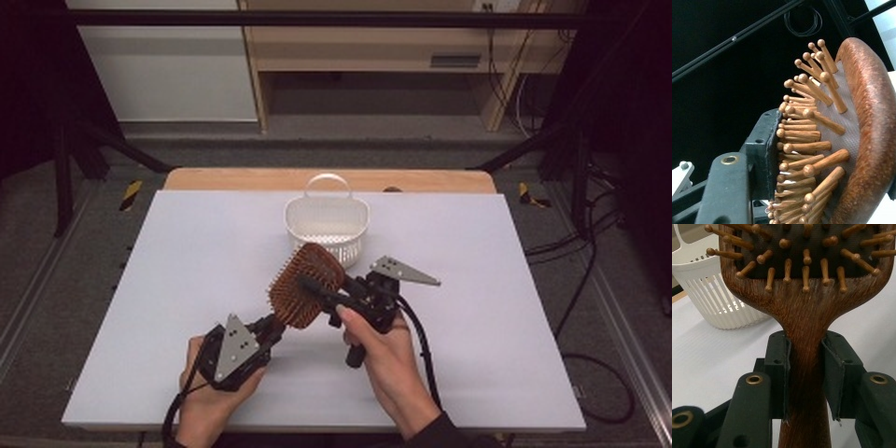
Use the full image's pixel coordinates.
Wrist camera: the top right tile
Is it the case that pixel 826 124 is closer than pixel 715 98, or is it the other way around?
pixel 826 124

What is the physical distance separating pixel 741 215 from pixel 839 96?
0.058 meters

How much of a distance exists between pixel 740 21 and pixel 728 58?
228mm

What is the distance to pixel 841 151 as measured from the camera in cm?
7.6

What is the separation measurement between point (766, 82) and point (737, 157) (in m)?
1.285

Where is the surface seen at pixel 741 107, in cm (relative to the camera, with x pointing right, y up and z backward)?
(-25.6, 2.6, -128.6)

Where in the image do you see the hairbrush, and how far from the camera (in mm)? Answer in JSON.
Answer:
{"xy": [871, 116], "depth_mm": 61}

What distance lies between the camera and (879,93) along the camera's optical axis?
6.3 cm

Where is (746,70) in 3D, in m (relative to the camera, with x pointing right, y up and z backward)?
(-0.227, 0.255, -1.280)

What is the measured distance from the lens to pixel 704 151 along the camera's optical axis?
123.5 centimetres

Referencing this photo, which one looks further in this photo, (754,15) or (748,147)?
(754,15)

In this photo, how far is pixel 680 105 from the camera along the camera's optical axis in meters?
1.159

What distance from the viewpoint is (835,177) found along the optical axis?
0.074 m

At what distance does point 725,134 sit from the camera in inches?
49.81

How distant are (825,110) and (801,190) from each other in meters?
0.037

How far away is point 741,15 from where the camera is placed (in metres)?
1.229

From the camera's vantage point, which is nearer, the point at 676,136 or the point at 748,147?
the point at 748,147

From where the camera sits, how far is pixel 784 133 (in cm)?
8.9
